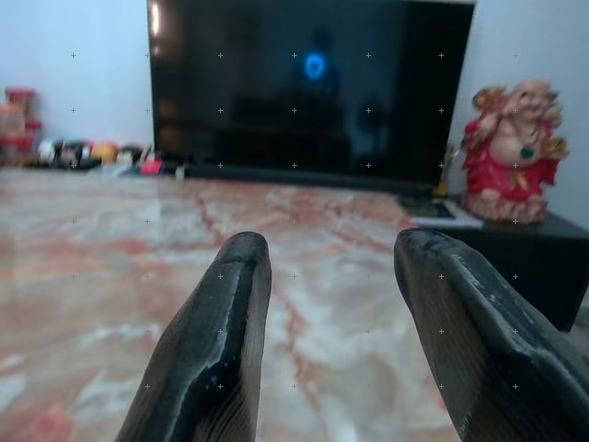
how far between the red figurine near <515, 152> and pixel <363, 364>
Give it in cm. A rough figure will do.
116
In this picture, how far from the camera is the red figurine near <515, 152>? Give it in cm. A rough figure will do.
120
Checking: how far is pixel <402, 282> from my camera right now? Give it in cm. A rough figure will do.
10
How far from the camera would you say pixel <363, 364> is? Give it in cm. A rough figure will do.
30
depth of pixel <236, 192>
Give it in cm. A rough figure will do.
75
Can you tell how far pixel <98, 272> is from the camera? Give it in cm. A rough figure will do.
42
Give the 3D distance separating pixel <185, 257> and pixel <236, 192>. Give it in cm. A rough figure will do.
31
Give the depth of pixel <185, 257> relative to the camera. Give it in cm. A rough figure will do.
46
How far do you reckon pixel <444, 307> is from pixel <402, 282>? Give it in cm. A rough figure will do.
3
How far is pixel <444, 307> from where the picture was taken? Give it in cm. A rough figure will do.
7
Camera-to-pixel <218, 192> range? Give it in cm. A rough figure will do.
75
